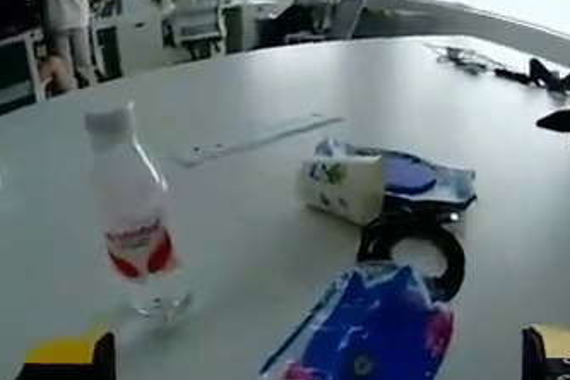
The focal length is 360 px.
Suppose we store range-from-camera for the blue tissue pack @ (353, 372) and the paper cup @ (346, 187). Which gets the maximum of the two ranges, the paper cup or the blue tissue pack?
The paper cup.

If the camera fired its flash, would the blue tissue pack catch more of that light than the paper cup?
Yes.

